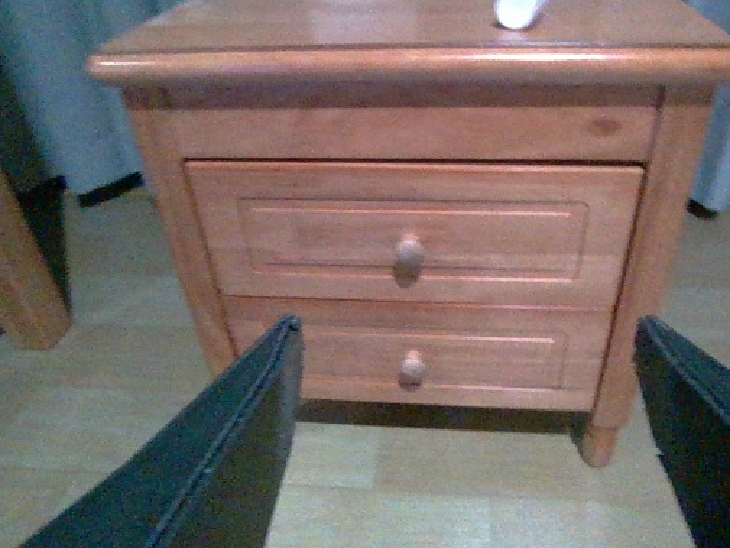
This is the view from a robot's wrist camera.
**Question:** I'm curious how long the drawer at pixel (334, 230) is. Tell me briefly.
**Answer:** Estimated 379 mm.

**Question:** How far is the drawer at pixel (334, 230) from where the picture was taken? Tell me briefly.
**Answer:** 513 mm or so.

